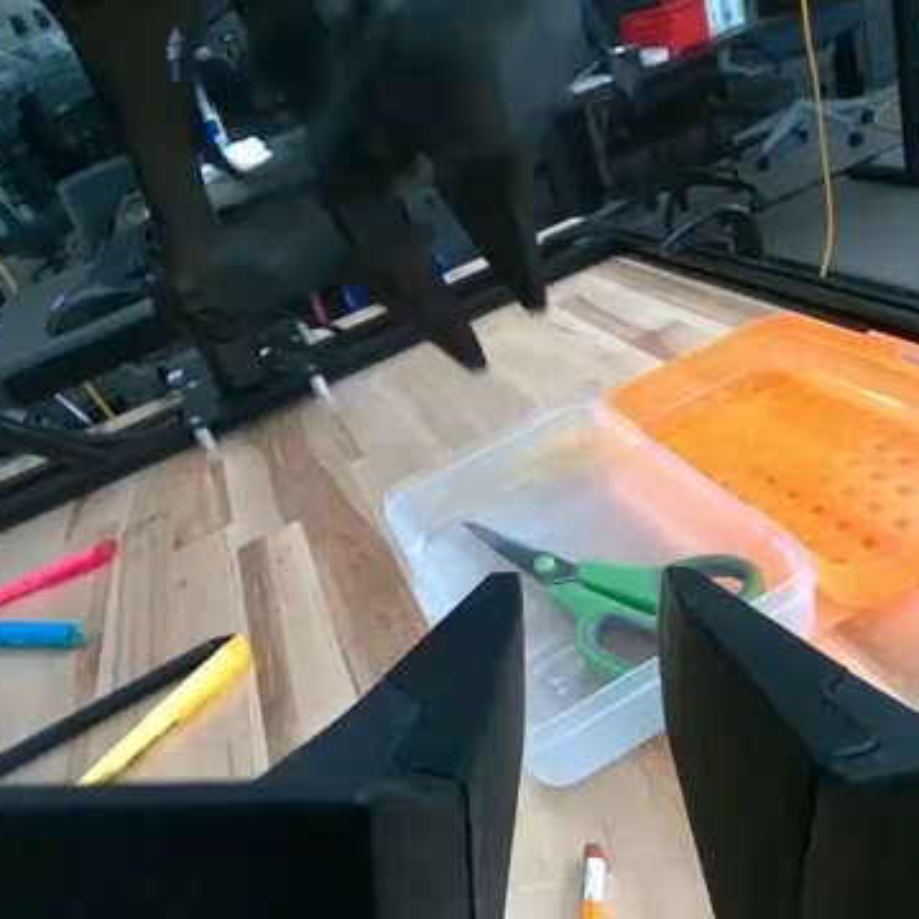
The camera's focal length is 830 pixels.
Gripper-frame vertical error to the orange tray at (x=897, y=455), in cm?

Go 8.1 cm down.

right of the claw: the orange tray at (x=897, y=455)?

yes

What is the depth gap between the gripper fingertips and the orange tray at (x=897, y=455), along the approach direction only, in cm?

About 27.2 cm, forward only.

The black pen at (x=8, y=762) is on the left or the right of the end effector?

Easy: left.

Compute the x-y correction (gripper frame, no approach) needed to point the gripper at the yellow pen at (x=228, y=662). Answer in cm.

Move the gripper 15.3 cm to the left and 18.9 cm down.

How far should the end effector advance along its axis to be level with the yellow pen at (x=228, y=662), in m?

Looks like 0.261 m.

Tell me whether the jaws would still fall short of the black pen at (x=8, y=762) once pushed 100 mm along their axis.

yes

